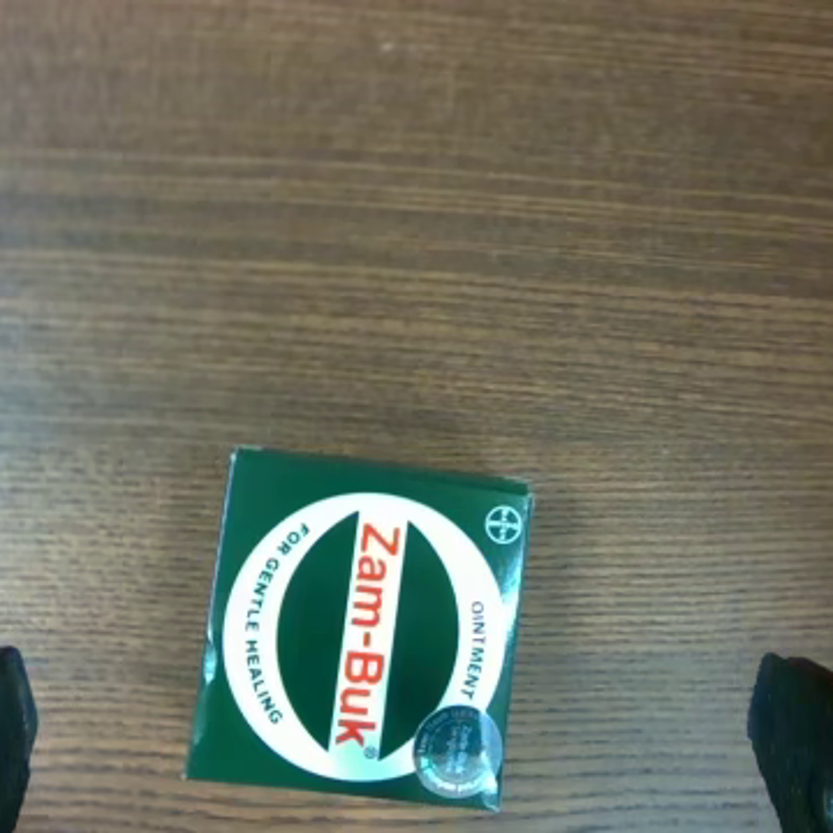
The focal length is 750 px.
**What distance along the pointing axis separates the jaws from the green box @ x=355, y=695 (cm)? A rough figure will do. Return JSON.**
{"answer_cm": 3}

**In the hand cam, gripper up or down to aim squarely at the green box @ x=355, y=695? Return JSON.**
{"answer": "down"}

**Need the left-right offset of the green box @ x=355, y=695 wrt the fingertips. Report lengths in cm. A rough figure will do. Return JSON. Use signs: + is right.**
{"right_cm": -1}

